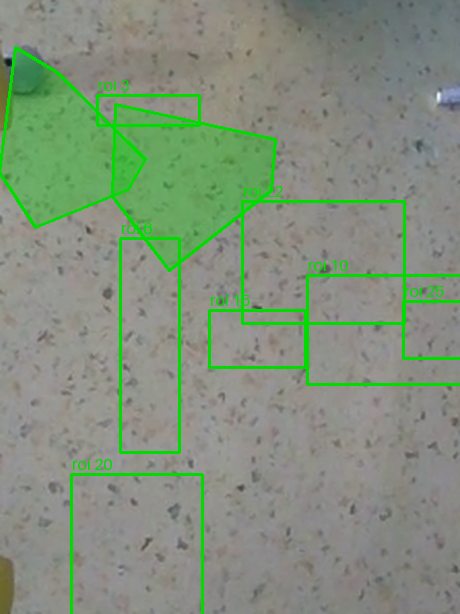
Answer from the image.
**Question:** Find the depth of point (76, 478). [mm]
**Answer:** around 231 mm

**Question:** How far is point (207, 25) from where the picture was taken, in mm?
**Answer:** around 313 mm

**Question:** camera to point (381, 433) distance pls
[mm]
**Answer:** around 257 mm

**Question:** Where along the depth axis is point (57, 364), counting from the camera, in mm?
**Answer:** around 244 mm

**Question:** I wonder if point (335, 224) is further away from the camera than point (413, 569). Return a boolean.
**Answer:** true

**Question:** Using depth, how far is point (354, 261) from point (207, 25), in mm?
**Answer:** around 110 mm

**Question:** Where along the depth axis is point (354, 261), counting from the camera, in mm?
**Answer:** around 282 mm

